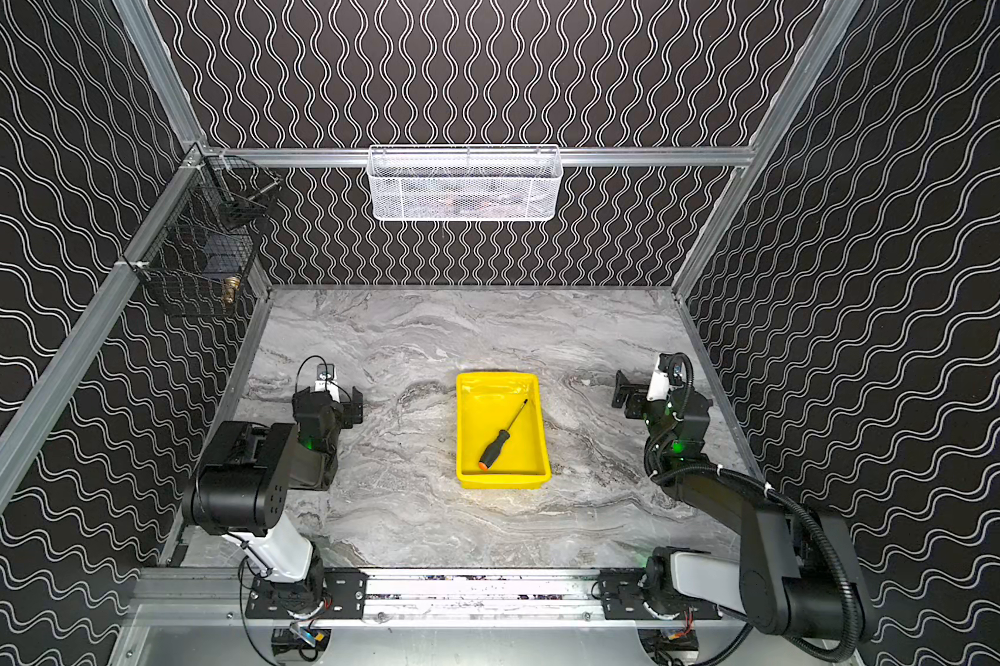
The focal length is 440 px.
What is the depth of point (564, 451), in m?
0.930
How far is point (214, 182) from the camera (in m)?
0.966
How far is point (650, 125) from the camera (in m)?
0.922
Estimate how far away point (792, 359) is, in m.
0.856
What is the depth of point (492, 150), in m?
0.970
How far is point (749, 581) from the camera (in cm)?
46.5
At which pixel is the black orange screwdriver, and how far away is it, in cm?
(491, 454), 90.1 cm
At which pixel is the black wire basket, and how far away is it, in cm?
(199, 260), 95.3 cm
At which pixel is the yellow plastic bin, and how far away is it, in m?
(501, 438), 0.933 m
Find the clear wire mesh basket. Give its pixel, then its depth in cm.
(435, 177), 60.8 cm
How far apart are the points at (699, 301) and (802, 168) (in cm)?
41.9
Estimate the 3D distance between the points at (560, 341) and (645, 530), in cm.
46.5
